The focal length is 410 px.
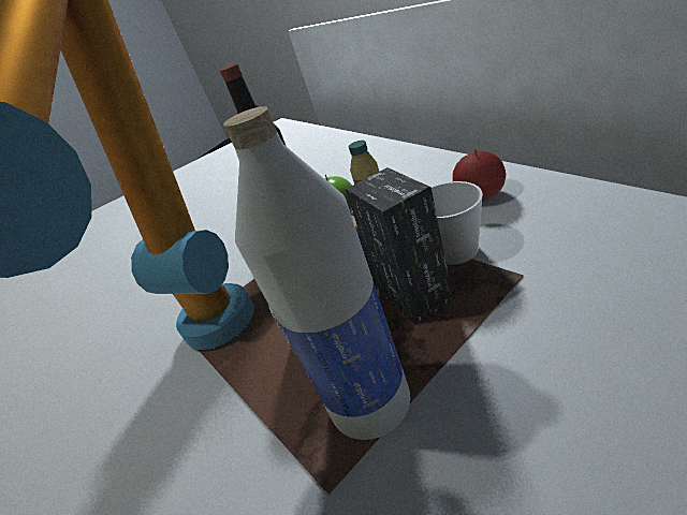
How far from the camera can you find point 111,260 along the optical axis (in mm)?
937

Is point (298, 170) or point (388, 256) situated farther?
point (388, 256)

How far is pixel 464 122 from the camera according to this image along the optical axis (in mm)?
990

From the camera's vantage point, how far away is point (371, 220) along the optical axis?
45.0 centimetres

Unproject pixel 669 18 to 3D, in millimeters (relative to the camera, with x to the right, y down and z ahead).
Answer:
(457, -335, 572)

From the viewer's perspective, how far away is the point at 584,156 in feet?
2.573

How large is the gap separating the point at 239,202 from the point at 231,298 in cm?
34.8

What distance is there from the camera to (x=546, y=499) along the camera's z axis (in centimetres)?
31.8

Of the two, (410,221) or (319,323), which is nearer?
(319,323)

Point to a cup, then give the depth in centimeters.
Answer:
(461,224), 51.7 centimeters

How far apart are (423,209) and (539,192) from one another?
0.318 metres

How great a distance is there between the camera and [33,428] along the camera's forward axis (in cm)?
55.8

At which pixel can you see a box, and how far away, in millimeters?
(402, 241), 436 millimeters

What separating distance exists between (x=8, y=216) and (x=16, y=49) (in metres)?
0.131

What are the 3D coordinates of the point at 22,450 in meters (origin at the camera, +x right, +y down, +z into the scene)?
(-0.419, 0.251, 0.532)

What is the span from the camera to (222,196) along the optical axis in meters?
1.047

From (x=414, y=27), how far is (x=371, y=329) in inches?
34.37

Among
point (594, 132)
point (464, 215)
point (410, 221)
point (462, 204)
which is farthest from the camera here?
point (594, 132)

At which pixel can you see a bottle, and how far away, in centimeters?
(316,280), 28.6 centimeters

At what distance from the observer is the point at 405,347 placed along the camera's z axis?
47.7 centimetres
